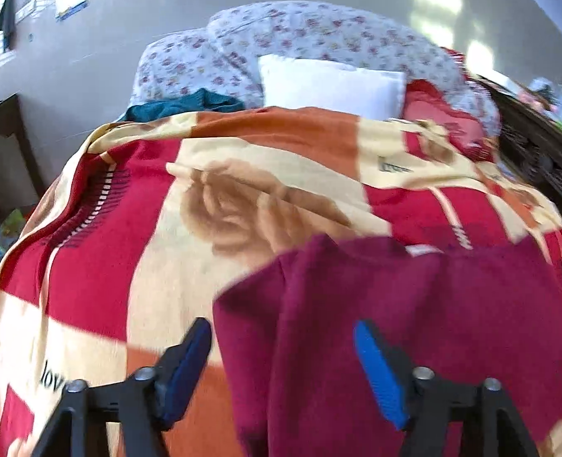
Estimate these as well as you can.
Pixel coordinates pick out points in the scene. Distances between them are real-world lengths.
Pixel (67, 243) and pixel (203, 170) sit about 0.18 m from each other.
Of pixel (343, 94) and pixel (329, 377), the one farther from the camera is pixel (343, 94).
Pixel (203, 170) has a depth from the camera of 0.27 m.
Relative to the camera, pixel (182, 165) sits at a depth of 0.26 m.
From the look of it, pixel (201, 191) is 0.25 m from the camera.
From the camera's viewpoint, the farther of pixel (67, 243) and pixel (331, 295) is pixel (67, 243).
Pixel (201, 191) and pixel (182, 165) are 0.04 m apart.
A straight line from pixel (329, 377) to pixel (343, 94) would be 0.64 m long.
